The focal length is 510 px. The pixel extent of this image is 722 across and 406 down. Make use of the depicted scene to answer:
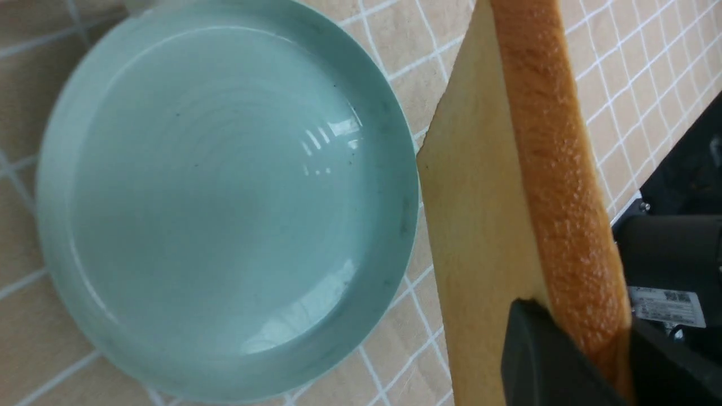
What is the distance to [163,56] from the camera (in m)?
0.23

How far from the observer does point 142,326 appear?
225mm

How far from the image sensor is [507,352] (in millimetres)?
114

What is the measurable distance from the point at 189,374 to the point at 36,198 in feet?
0.33

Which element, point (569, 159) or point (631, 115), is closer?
point (569, 159)

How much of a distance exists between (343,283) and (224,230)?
0.253 ft

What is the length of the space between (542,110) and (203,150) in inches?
6.78

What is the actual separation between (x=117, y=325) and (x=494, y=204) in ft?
0.55

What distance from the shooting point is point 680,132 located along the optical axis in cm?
64.1

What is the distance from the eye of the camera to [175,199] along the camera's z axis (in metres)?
0.24

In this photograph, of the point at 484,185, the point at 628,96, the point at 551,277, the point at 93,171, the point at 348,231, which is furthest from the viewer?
the point at 628,96

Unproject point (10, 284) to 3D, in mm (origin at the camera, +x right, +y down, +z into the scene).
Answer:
(-133, 28, 192)

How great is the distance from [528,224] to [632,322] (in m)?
0.03

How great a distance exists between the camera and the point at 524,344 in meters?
0.10

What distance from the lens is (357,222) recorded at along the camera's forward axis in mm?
302

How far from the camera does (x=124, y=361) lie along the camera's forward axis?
0.21m

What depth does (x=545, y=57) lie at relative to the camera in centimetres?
12.7

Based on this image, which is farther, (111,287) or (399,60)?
(399,60)

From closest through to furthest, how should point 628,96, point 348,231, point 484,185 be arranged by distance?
point 484,185, point 348,231, point 628,96

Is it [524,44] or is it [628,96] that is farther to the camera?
[628,96]

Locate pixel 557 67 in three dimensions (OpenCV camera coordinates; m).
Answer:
(0.047, -0.035, 0.126)

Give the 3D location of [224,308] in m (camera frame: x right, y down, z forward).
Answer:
(-0.069, 0.049, 0.252)

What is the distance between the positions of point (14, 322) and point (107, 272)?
1.46 inches
